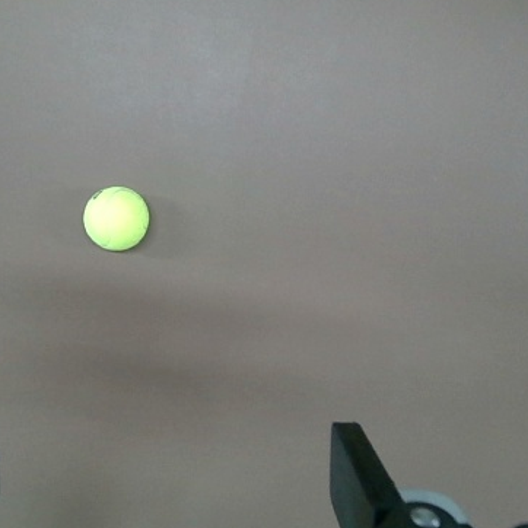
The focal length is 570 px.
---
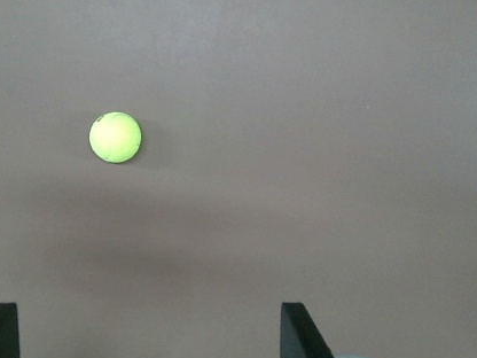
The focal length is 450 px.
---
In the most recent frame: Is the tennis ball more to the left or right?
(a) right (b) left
b
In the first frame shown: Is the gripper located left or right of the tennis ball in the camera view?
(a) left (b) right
b
